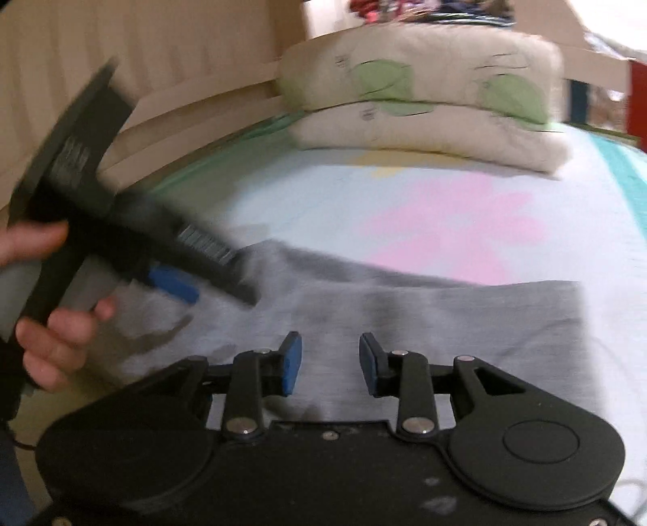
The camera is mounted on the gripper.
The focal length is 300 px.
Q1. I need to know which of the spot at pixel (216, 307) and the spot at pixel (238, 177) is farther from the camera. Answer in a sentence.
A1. The spot at pixel (238, 177) is deeper.

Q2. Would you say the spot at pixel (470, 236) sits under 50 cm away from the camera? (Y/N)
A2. Y.

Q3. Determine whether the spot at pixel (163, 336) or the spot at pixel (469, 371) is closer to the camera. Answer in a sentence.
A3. I'd say the spot at pixel (469, 371).

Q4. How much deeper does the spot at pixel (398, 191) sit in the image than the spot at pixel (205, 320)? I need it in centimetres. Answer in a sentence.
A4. The spot at pixel (398, 191) sits 16.7 cm further back.

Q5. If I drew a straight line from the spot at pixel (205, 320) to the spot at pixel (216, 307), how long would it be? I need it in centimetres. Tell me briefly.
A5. Approximately 1.8 cm.

